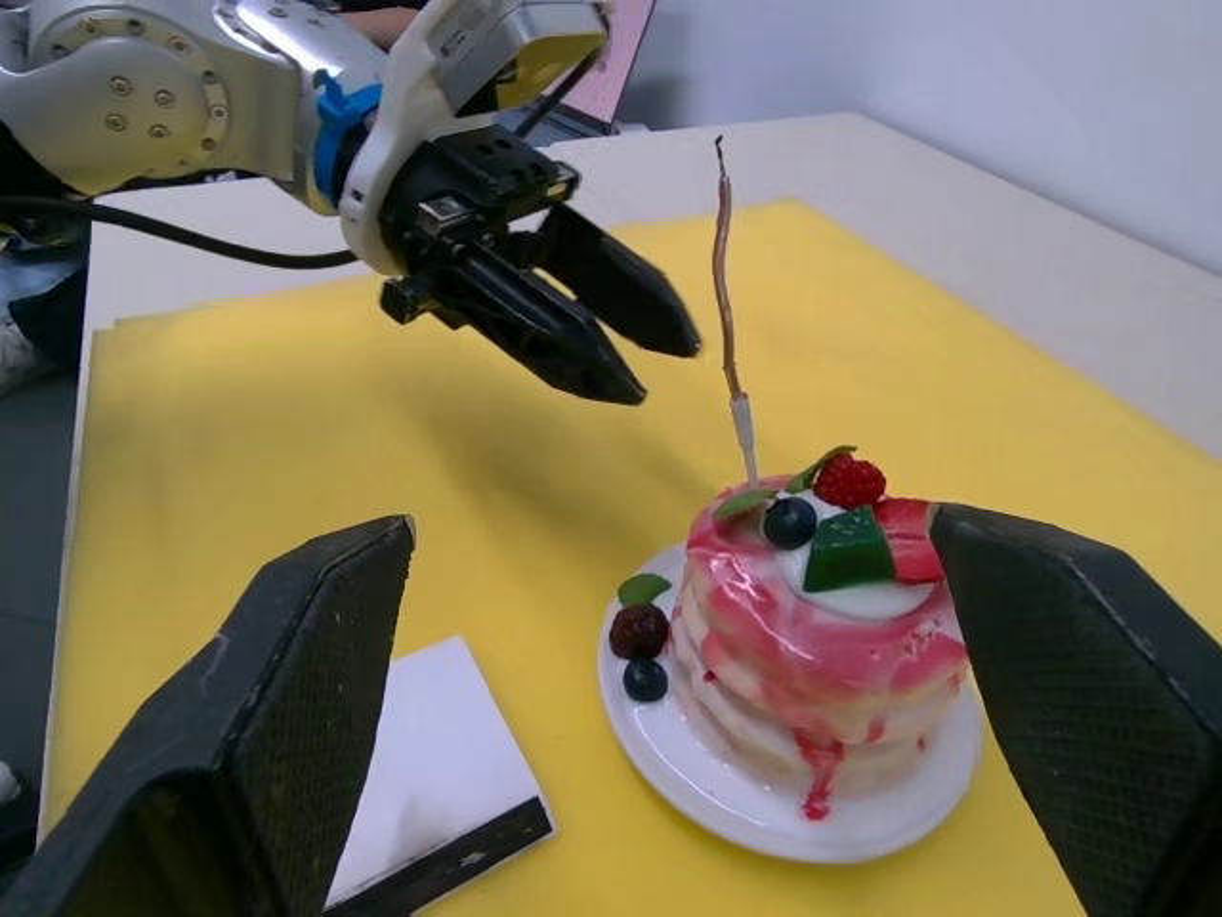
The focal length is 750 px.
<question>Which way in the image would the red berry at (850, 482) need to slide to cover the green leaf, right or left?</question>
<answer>left</answer>
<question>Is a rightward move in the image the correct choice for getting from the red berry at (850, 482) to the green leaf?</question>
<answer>no</answer>
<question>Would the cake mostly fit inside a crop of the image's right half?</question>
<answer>yes</answer>
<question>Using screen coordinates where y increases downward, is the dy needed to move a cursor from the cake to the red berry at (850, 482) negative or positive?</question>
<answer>negative</answer>
